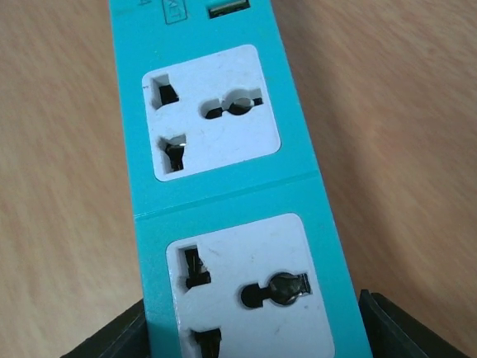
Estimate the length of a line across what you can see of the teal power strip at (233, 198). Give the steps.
Actual size ≈ 4.8 cm
Endpoints: (133, 211), (324, 188)
Size in the image = √((324 - 133)² + (211 - 188)²) = 192 px
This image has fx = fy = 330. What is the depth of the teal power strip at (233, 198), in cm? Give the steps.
Depth = focal length · actual size / size in the image = 330 · 4.8 / 192 = 8.2 cm
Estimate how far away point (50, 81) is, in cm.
13.3
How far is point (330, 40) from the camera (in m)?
0.122
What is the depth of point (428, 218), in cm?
10.2
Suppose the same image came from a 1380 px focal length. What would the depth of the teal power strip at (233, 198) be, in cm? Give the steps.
Depth = focal length · actual size / size in the image = 1380 · 4.8 / 192 = 34.5 cm
